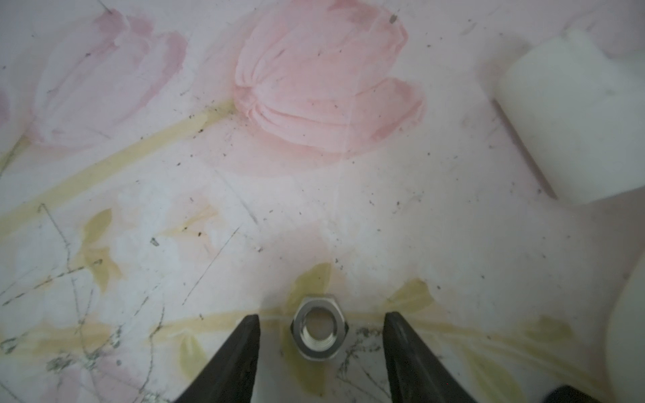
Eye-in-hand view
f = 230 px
[INFO] fingertip distance (the silver nut at pixel (319,349)): 0.007 meters
